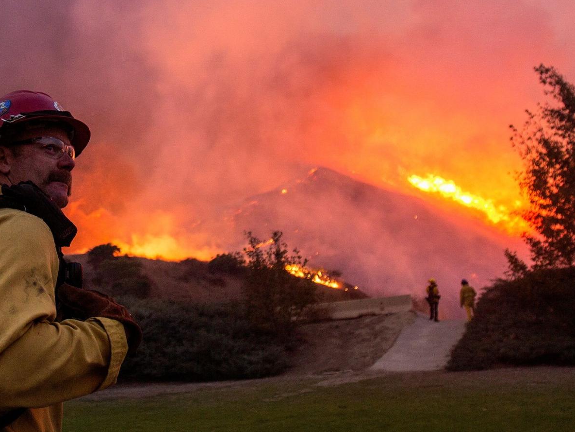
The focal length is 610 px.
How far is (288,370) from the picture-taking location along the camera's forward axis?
22.9m

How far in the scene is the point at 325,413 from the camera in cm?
1051

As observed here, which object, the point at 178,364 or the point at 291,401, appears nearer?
the point at 291,401

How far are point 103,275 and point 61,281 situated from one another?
3826 centimetres

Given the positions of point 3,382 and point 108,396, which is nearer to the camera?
point 3,382

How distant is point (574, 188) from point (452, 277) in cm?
4888

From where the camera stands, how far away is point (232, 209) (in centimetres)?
7836

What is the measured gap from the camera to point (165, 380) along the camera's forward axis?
843 inches

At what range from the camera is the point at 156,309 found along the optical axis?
26.1 m

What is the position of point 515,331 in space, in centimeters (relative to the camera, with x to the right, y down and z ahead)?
(658, 331, 1931)

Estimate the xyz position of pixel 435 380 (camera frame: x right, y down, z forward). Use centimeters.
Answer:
(328, 370, 1494)

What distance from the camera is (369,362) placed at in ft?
72.2

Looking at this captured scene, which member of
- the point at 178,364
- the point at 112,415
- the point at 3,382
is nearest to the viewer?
the point at 3,382

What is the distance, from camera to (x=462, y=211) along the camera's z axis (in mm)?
76951

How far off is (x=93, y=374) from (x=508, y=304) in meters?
22.3

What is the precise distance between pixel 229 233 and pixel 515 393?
5759 cm

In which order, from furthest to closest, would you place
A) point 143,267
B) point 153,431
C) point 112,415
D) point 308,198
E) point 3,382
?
point 308,198, point 143,267, point 112,415, point 153,431, point 3,382

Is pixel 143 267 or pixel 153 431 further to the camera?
pixel 143 267

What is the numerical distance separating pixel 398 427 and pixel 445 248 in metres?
66.6

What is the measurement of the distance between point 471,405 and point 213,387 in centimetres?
974

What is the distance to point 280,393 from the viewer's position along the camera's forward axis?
1487cm

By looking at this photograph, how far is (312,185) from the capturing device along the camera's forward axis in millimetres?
79102

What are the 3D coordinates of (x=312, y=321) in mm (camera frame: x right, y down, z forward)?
(967, 4680, 28478)
